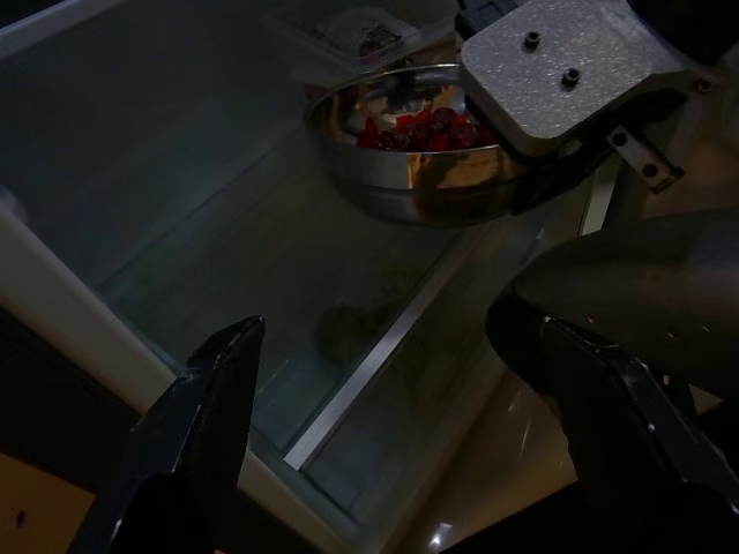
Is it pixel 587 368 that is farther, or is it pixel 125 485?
pixel 587 368

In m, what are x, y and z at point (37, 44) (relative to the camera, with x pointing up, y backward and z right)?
(0.096, -0.196, -0.140)

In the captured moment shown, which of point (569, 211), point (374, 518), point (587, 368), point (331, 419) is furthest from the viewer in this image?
point (569, 211)

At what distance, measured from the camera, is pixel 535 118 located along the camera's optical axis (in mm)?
156

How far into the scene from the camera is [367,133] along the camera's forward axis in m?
0.385

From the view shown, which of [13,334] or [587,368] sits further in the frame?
[13,334]

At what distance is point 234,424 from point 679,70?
170 millimetres

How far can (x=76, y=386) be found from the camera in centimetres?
14.5

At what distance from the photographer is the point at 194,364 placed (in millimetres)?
85

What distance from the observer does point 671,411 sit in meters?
0.073

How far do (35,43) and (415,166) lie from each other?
18.1 cm

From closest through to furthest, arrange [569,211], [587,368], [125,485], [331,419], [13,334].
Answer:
[125,485], [587,368], [13,334], [331,419], [569,211]

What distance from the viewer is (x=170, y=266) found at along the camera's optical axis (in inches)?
19.19

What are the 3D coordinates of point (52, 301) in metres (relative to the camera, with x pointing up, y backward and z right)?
(-0.008, -0.131, -0.090)

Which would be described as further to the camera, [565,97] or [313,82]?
[313,82]

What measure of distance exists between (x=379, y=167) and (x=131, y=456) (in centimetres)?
23.3

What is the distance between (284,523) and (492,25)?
26.4 cm

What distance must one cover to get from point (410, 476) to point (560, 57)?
0.454m

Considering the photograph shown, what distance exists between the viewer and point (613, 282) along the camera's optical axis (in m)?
0.295

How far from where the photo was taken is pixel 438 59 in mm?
430

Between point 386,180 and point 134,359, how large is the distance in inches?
6.86

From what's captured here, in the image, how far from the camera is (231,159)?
532 mm

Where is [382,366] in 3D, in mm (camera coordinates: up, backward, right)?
(-64, -326, 6)
